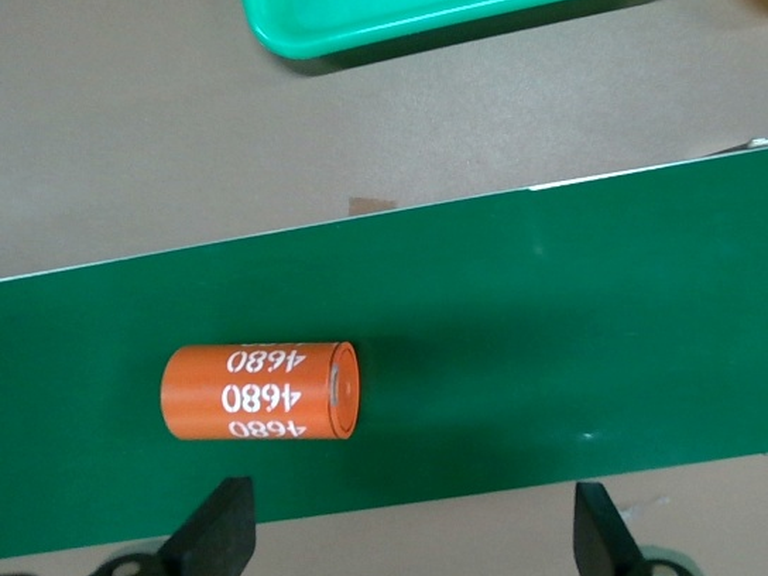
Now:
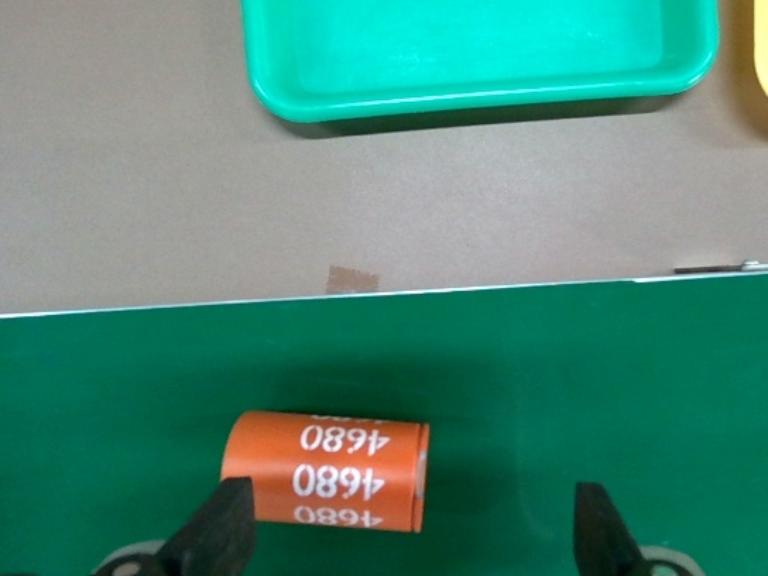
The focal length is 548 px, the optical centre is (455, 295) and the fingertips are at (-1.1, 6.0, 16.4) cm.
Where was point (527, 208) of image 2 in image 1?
[532, 117]
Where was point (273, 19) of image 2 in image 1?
out of view
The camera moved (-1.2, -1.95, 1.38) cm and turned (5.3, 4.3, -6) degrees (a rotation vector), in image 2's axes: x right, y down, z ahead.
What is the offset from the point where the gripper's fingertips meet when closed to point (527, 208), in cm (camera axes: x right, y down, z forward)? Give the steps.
In image 1: (532, 117)
Lens distortion: small
With the camera's turn undone = (532, 117) rotated by (-5.3, -4.3, 6) degrees = (504, 179)
Parallax in y = 179 - 208 = -29 px
Pixels from centre = 179 - 295 = -116 px
Depth = (focal length · move down - pixels from centre · move ahead) / parallax = (548 · (-1.95) - (-116) · 1.38) / (-29) = (-1068.6 - (-160.08)) / (-29) = -908.52 / (-29) = 31.3 cm
Right of the camera = (x - centre x) · depth / focal length = (527 - 455) · 31.3 / 548 = 4.1 cm
Down from the camera = (y - centre y) · depth / focal length = (208 - 295) · 31.3 / 548 = -5.0 cm
From the fingertips = (right, down, depth) - fingertips = (4.1, -5.0, 31.3) - (-1.1, 6.0, 16.4) = (5.2, -11.0, 14.9) cm
If I closed now, would that point be between the fingertips? no
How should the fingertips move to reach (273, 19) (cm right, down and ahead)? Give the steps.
In image 1: out of view, so can't triangulate
Depth by eye ≈ 29.4 cm
Right of the camera ≈ -9.9 cm
Down from the camera ≈ -15.0 cm
From the fingertips = (right, down, depth) - fingertips = (-9.9, -15.0, 29.4) - (-1.1, 6.0, 16.4) = (-8.8, -21.0, 13.0) cm
If I closed now, would that point be between the fingertips? no
